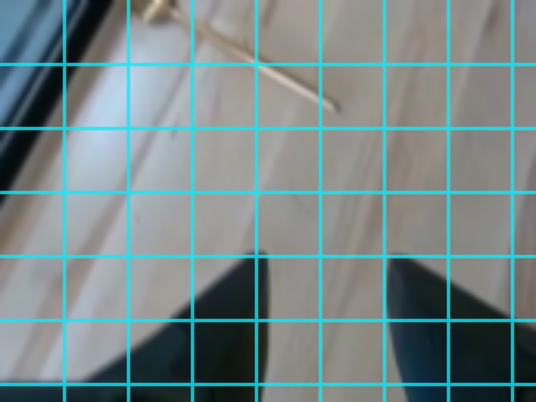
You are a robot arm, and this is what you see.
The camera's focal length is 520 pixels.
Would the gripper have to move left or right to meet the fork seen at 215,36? left
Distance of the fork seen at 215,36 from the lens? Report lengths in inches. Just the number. 14.0
